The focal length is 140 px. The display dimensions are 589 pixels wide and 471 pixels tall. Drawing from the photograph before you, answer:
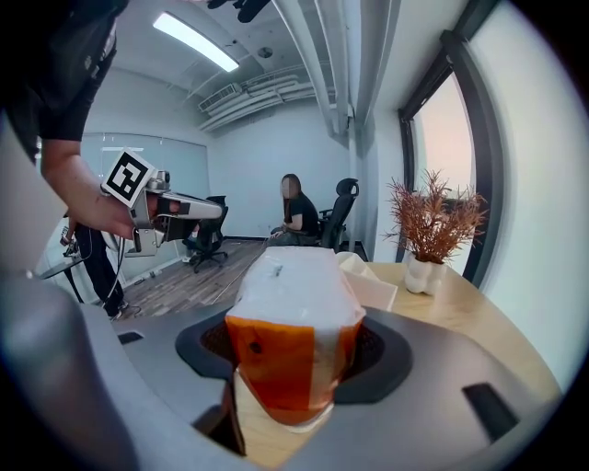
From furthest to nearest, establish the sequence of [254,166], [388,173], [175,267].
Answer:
[254,166]
[175,267]
[388,173]

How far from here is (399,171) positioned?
1.05 meters

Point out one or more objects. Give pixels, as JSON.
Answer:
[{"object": "pack", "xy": [293, 313]}]

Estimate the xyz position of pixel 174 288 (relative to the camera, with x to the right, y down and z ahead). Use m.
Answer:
(-1.620, 0.731, 1.463)

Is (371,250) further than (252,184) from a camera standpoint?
No

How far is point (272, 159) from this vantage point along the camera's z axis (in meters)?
2.48

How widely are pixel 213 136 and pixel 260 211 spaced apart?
2271mm

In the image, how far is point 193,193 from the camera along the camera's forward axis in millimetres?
2546

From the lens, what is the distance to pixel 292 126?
2178 millimetres

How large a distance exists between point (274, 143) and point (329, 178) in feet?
4.15

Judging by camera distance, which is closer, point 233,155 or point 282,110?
point 282,110

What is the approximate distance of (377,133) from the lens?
3.307 ft

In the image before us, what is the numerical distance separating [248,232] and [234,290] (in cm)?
186.0

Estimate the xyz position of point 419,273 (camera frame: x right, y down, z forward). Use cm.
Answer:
(28.7, 9.1, 25.0)

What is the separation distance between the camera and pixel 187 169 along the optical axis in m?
2.31

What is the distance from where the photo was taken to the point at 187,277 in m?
1.73

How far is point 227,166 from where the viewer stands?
2.81 m

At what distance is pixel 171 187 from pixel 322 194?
112.35 inches
